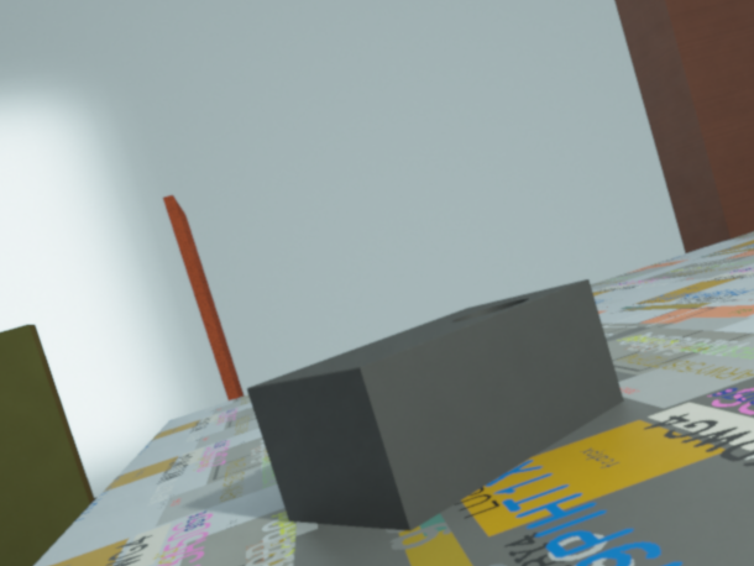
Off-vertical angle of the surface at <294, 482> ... 0°
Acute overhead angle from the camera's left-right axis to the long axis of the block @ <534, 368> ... 39°
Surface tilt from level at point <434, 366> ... 90°
